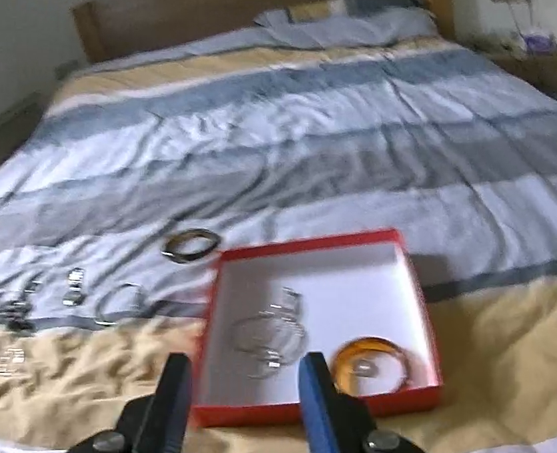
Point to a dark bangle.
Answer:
[189,245]

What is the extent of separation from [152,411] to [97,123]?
137.4 cm

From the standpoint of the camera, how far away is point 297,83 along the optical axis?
116.4 centimetres

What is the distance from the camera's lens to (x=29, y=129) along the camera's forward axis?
2004mm

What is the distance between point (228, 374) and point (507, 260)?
1.076 ft

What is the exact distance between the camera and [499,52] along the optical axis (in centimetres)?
161.7

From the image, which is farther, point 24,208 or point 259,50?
point 259,50

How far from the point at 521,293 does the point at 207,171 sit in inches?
22.34

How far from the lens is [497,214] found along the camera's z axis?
0.479 meters

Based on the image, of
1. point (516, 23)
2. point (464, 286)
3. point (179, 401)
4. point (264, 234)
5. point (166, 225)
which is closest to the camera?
point (179, 401)

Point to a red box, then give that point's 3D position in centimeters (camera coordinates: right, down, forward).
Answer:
(258, 414), at (-1.4, 14.9, 30.2)

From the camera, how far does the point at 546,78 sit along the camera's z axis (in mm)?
1494

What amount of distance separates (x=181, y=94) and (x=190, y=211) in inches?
32.34

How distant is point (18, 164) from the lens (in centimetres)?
110.3

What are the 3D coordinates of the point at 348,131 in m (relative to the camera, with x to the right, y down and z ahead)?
(0.139, -0.187, 0.786)

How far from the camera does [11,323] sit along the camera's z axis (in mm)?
471

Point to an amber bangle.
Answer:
(375, 353)

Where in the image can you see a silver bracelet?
(121, 305)

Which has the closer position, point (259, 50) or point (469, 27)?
point (259, 50)

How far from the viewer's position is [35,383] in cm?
38.0

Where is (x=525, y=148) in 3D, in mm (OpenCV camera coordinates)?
(426, -140, 604)
